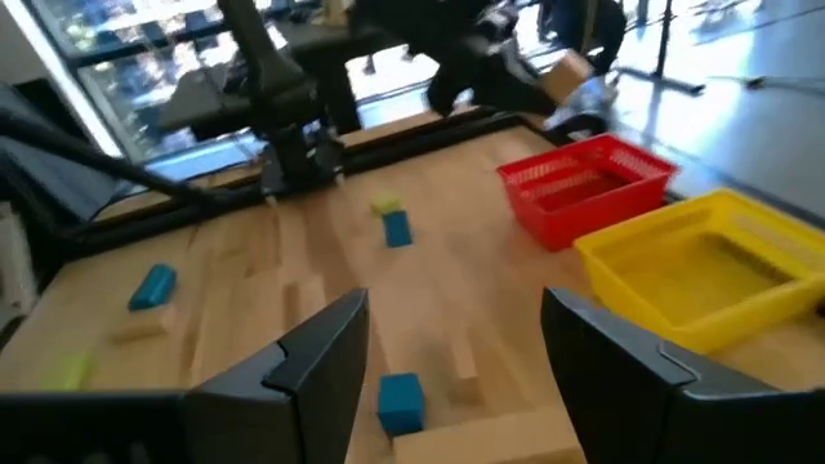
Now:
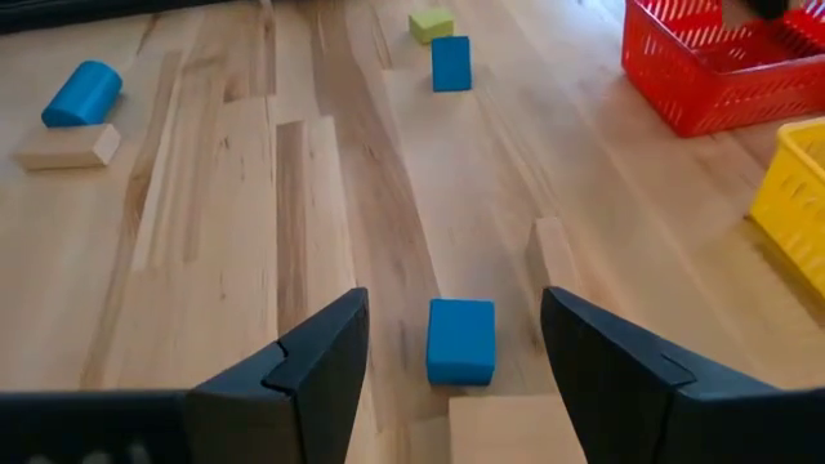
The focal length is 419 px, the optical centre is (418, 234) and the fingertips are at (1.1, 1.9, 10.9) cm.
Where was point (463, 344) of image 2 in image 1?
[403, 399]
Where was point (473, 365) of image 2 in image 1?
[405, 410]
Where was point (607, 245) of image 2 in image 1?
[503, 330]
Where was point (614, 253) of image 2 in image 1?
[508, 334]
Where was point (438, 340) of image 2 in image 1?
[384, 398]
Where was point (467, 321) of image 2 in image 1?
[407, 386]
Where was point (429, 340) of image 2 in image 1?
[379, 400]
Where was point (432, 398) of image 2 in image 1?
[386, 444]
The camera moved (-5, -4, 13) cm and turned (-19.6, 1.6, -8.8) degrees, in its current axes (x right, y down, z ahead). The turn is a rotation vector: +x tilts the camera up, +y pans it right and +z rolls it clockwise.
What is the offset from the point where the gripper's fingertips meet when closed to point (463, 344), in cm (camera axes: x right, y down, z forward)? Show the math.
Match in image 1: (403, 399)
Lens distortion: small
Corrected for the turn = (403, 399) rotated by (19.6, -1.6, 8.8) degrees = (380, 244)
Disparity in y = 244 - 344 = -100 px
Pixels from centre = 244 - 234 = 10 px
Depth = (focal length · move down - pixels from centre · move ahead) / disparity = (419 · (-4) - 10 · 13) / (-100) = (-1676 - 130) / (-100) = -1806 / (-100) = 18.1 cm
Right of the camera = (x - centre x) · depth / focal length = (463 - 418) · 18.1 / 419 = 1.9 cm
Down from the camera = (y - centre y) · depth / focal length = (344 - 234) · 18.1 / 419 = 4.8 cm
From the fingertips = (right, down, depth) - fingertips = (1.9, 4.8, 18.1) - (1.1, 1.9, 10.9) = (0.8, 2.9, 7.2) cm
Between the fingers? no
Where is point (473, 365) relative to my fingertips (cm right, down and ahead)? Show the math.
Match in image 1: (405, 410)
Lens distortion: small
Corrected for the turn = (405, 410) rotated by (19.6, -1.6, 8.8) degrees = (380, 253)
Disparity in y = 253 - 365 = -112 px
Pixels from centre = 253 - 234 = 19 px
Depth = (focal length · move down - pixels from centre · move ahead) / disparity = (419 · (-4) - 19 · 13) / (-112) = (-1676 - 247) / (-112) = -1923 / (-112) = 17.2 cm
Right of the camera = (x - centre x) · depth / focal length = (473 - 418) · 17.2 / 419 = 2.3 cm
Down from the camera = (y - centre y) · depth / focal length = (365 - 234) · 17.2 / 419 = 5.4 cm
From the fingertips = (right, down, depth) - fingertips = (2.3, 5.4, 17.2) - (1.1, 1.9, 10.9) = (1.2, 3.5, 6.3) cm
Between the fingers? no
